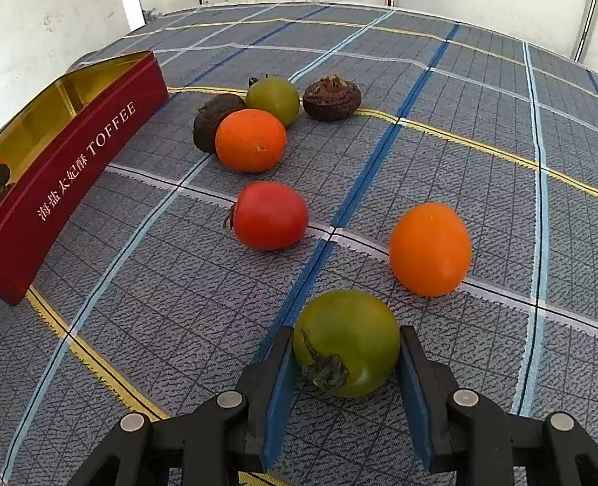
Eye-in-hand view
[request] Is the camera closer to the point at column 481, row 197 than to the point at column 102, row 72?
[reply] yes
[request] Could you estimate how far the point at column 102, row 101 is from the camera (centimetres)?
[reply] 20 cm
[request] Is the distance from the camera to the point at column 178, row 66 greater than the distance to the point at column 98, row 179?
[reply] yes
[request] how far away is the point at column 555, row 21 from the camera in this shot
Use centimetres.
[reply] 46 cm
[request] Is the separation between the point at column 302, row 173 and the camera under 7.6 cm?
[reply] no
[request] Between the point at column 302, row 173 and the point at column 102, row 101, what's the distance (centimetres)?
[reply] 17 cm
